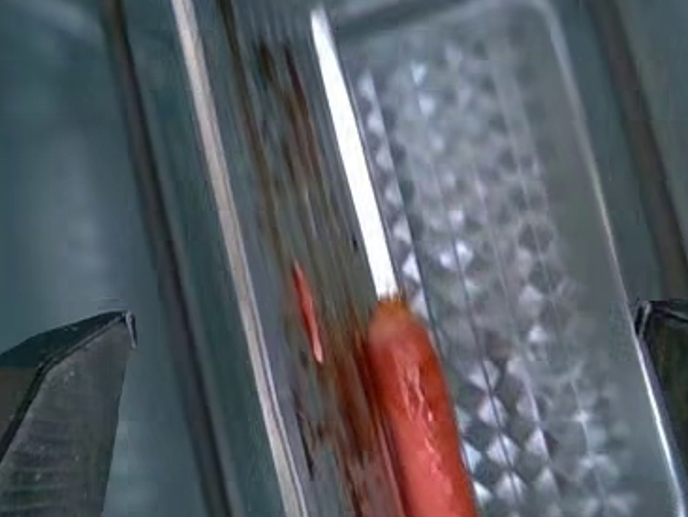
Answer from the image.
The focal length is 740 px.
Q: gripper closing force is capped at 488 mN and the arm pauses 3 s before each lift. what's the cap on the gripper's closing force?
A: 488 mN
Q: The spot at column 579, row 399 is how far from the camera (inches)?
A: Roughly 13.0 in.
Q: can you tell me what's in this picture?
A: a close-up between two dark gripper fingers of a reddish sausage-like thing on a pale stick, lying by a shiny tray with a bumpy, diamond-like pattern and some brownish-red smears.
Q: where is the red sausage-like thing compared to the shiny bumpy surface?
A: it's next to the bumpy surface, on its left side.
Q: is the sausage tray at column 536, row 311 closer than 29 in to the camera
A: Yes
